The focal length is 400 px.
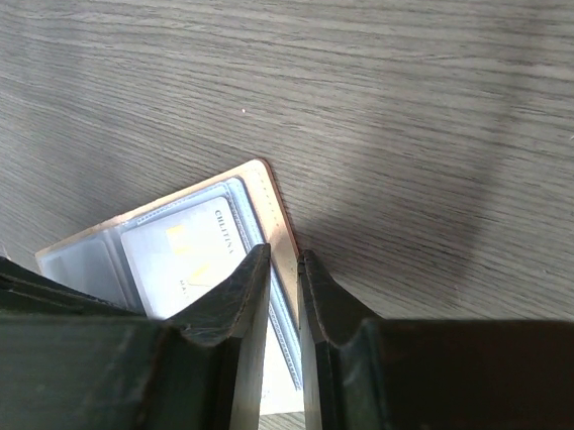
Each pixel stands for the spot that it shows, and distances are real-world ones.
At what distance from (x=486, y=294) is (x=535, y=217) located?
0.03 meters

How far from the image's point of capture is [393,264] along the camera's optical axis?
0.13 meters

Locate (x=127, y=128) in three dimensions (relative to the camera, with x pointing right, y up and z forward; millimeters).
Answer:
(-75, 41, 187)

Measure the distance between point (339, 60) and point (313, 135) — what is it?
26 mm

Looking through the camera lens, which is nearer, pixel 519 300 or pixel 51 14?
pixel 519 300

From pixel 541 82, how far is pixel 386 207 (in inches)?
2.15

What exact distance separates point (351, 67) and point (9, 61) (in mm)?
212

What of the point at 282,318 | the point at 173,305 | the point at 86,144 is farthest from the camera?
the point at 86,144

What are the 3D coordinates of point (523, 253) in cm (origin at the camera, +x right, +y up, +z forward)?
(6.8, -1.1, 11.2)

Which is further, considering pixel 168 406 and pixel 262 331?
pixel 262 331

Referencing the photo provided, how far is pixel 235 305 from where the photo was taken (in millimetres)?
90

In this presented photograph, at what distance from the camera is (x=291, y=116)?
140mm

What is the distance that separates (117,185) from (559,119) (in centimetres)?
18.6

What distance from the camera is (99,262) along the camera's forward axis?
212 millimetres

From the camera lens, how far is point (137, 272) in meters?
0.19

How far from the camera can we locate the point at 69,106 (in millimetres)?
207

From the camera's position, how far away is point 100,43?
184 mm

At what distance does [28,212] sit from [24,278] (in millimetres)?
114

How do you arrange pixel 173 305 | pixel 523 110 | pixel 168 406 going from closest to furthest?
pixel 168 406, pixel 523 110, pixel 173 305

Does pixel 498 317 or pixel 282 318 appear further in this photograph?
pixel 282 318

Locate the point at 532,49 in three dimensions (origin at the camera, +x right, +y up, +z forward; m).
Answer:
(0.063, 0.043, 0.100)

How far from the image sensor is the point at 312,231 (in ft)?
0.48

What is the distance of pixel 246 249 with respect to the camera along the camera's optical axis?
157 mm
